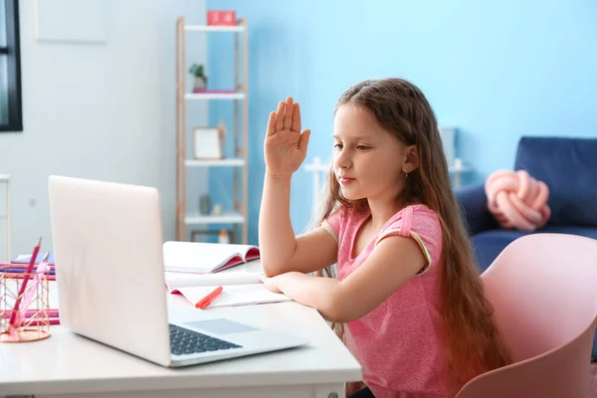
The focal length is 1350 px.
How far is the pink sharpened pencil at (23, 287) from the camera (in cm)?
256.6
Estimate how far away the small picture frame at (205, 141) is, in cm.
624.9
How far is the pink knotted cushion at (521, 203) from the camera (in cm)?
512.5
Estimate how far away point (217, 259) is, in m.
3.351
